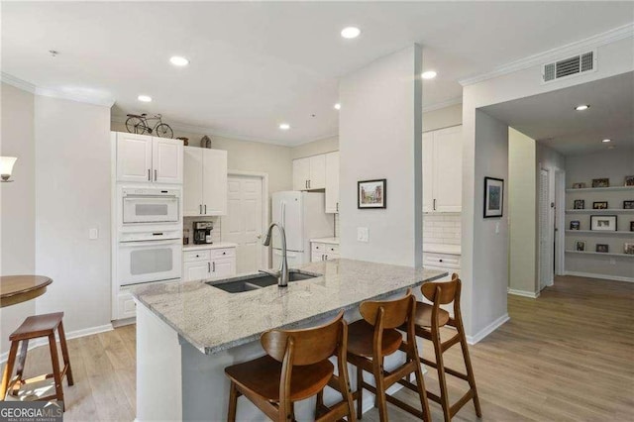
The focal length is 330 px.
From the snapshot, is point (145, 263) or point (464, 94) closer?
point (464, 94)

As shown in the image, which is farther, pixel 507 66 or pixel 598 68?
pixel 507 66

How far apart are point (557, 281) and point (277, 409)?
21.9ft

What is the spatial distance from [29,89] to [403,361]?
174 inches

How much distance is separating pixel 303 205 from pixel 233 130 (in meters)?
1.67

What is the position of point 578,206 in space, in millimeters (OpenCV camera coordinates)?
(5224, -89, 6562)

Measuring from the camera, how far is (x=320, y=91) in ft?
11.9

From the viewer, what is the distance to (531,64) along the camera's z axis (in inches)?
114

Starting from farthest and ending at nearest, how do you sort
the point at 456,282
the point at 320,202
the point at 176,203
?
the point at 320,202
the point at 176,203
the point at 456,282

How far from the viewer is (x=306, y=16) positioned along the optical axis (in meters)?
2.21

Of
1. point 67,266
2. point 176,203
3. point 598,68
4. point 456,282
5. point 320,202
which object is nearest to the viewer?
point 456,282

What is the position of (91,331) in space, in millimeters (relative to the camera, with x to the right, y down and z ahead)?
(-2555, 1364, 3717)

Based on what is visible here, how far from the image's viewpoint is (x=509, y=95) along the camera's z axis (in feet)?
10.1

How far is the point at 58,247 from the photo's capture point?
3.56 meters

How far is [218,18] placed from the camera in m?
2.23

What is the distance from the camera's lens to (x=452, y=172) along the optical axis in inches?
156

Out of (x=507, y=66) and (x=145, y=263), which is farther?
(x=145, y=263)

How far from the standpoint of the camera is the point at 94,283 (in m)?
3.77

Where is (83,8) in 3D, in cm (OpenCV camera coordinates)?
(-150, -130, 210)

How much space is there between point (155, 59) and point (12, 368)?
8.31ft

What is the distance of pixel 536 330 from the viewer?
369cm

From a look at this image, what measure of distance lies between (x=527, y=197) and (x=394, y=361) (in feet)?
12.8

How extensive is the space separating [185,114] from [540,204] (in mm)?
5550
